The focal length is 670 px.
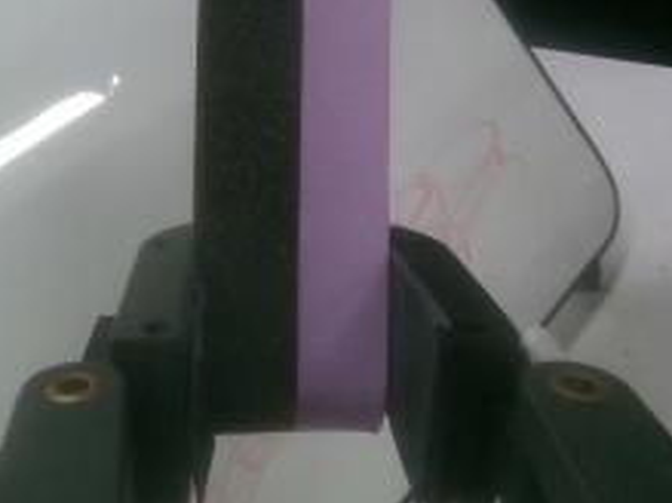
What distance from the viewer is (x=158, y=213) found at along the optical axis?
0.207 m

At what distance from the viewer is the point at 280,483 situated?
0.212 m

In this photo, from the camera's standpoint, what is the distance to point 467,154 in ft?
0.968

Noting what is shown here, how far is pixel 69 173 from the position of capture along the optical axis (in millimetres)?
193

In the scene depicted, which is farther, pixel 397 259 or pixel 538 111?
pixel 538 111

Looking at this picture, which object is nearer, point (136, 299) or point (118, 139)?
point (136, 299)

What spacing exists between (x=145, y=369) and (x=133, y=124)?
0.156m

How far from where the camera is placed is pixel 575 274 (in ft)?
1.034

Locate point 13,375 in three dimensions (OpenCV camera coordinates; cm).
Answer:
(-8.9, 3.5, 17.2)

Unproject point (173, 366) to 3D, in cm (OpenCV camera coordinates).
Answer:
(-1.8, 1.3, 7.1)

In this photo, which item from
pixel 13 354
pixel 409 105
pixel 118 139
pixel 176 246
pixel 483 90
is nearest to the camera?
pixel 176 246

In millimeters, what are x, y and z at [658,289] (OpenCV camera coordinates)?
(151, 18, 347)

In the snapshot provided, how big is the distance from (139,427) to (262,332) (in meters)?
0.024

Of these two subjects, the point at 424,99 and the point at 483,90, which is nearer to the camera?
the point at 424,99

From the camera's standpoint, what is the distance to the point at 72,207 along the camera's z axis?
192 mm

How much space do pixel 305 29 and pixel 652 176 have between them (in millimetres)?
376

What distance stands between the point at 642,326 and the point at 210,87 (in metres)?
0.290

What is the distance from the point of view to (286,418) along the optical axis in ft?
0.305

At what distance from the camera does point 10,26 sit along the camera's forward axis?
7.57 inches

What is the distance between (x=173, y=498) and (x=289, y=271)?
33mm

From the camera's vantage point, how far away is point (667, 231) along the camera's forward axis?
0.379 metres

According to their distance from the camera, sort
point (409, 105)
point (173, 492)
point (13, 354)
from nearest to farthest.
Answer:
point (173, 492) < point (13, 354) < point (409, 105)

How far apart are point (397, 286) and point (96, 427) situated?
4.5 centimetres
